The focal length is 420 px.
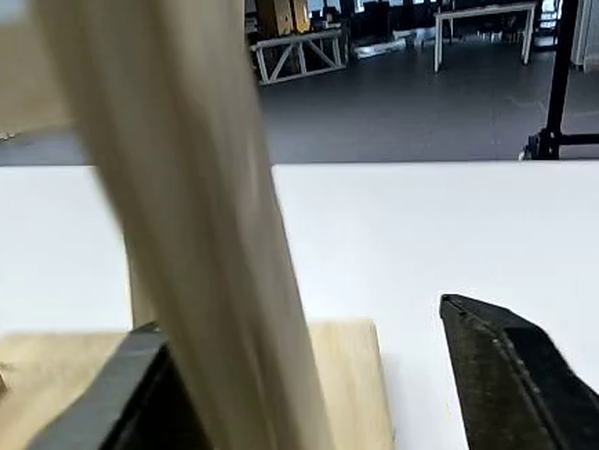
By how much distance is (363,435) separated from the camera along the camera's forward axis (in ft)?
0.438

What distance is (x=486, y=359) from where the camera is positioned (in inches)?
2.63

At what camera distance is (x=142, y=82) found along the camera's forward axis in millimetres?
76

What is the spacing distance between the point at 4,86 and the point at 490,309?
122mm

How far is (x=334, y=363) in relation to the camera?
166mm

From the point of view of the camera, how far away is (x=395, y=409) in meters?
0.163

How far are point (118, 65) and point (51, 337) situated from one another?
0.172 metres

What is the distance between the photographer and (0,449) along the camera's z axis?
0.478 ft

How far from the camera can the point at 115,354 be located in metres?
0.068

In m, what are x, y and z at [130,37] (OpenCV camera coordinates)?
(-0.027, -0.030, 0.075)

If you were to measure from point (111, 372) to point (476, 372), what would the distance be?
6.1 cm

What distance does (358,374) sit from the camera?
0.159 metres

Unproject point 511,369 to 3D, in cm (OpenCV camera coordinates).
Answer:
(3.3, 2.2, 6.0)

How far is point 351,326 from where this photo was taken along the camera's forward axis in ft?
0.612

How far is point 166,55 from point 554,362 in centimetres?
8.0

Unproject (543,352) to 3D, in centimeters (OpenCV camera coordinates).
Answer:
(3.8, 2.0, 6.2)
